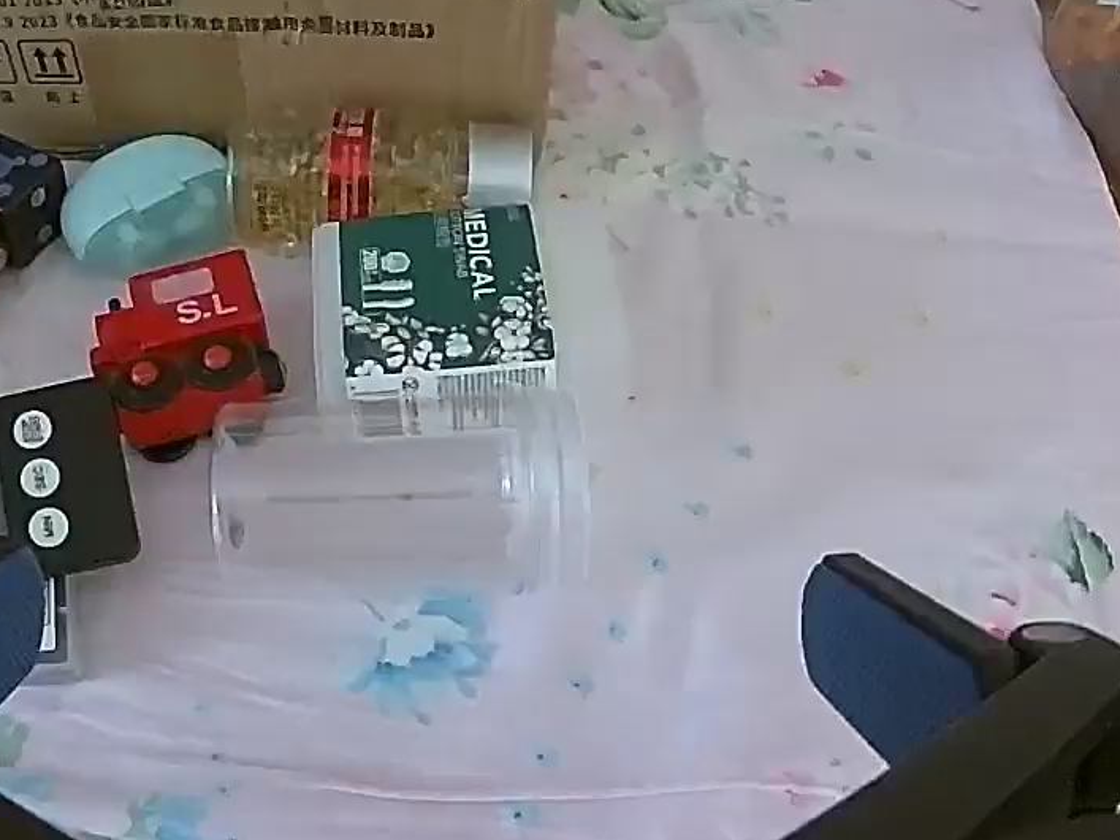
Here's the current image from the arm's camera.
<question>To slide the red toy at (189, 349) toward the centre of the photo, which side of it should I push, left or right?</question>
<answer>Left.</answer>
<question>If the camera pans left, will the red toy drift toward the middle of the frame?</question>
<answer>Yes.</answer>
